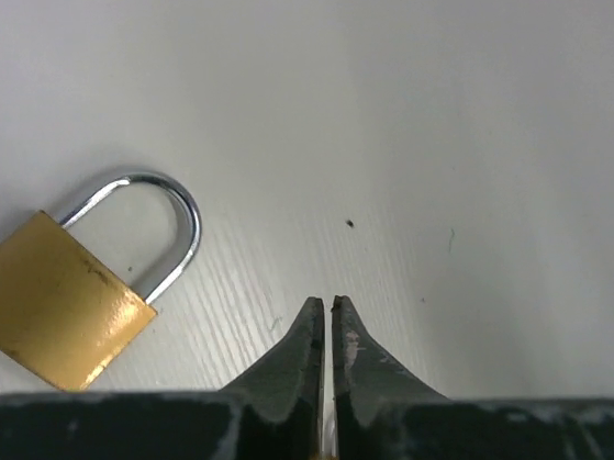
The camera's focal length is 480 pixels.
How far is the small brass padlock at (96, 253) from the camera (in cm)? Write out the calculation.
Actual span ≈ 10.0 cm
Endpoints: (4, 350), (169, 178)
Span in pixels = √((169 - 4)² + (350 - 178)²) = 238 px
Distance from the camera = focal length · actual span / span in pixels = 480 · 10.0 / 238 = 20.2 cm
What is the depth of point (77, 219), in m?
0.211
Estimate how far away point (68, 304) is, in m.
0.198
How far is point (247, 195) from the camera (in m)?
0.251
